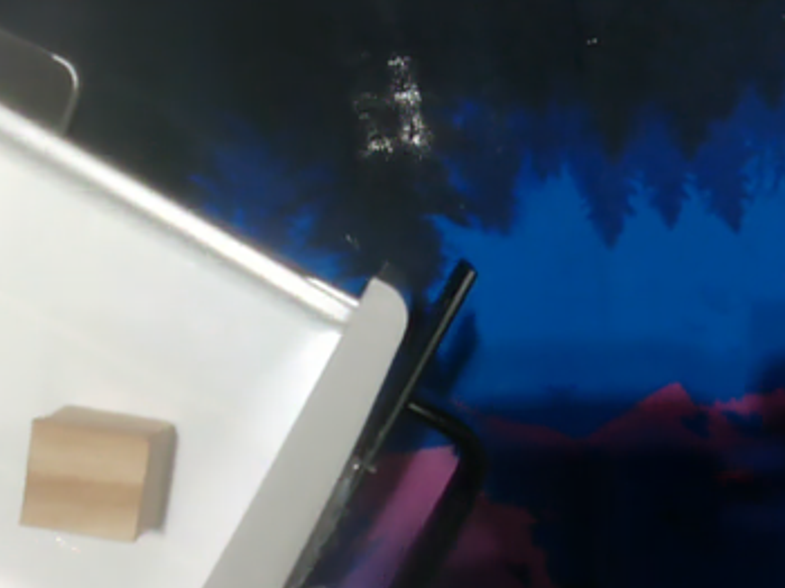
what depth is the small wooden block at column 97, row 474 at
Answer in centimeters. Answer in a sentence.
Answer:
Measured from the camera, the small wooden block at column 97, row 474 is 27.2 cm away.
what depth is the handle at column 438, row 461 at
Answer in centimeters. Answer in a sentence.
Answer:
Measured from the camera, the handle at column 438, row 461 is 40.7 cm away.
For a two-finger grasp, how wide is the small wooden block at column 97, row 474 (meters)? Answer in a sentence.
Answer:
A grasp on the small wooden block at column 97, row 474 requires a jaw opening of about 0.039 m.
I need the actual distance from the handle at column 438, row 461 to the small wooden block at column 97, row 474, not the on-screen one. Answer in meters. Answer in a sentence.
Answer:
Going straight from the handle at column 438, row 461 to the small wooden block at column 97, row 474 covers 0.160 m.
